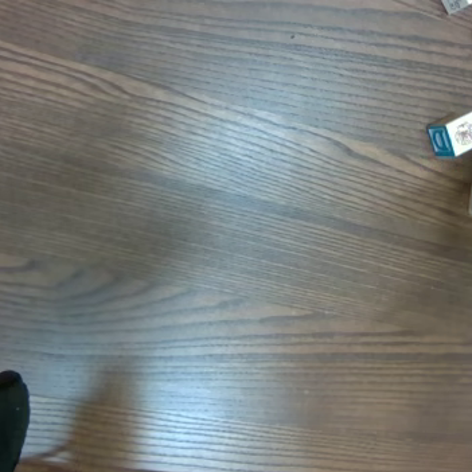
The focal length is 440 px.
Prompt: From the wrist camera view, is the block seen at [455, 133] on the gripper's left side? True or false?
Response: false

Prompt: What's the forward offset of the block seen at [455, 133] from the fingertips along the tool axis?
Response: about 31 centimetres

